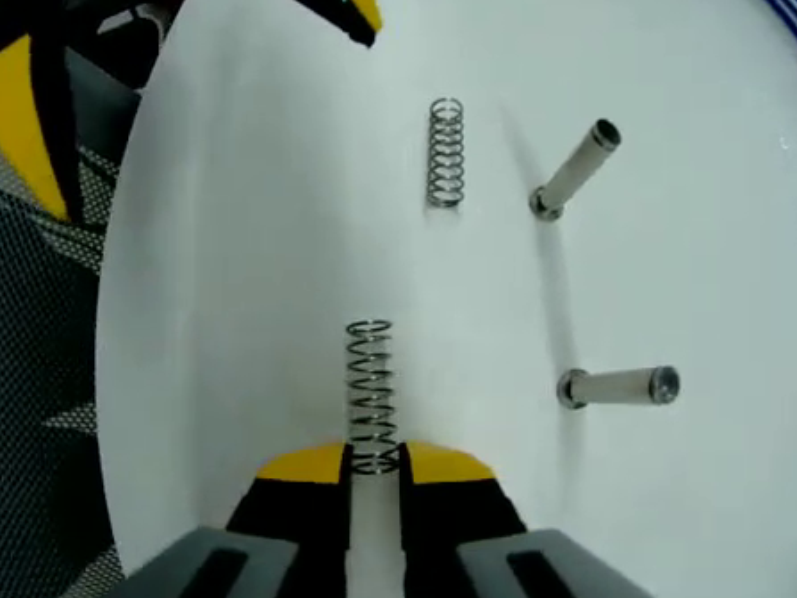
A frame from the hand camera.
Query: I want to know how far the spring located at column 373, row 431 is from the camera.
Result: roughly 129 mm
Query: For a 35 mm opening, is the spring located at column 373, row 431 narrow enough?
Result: yes
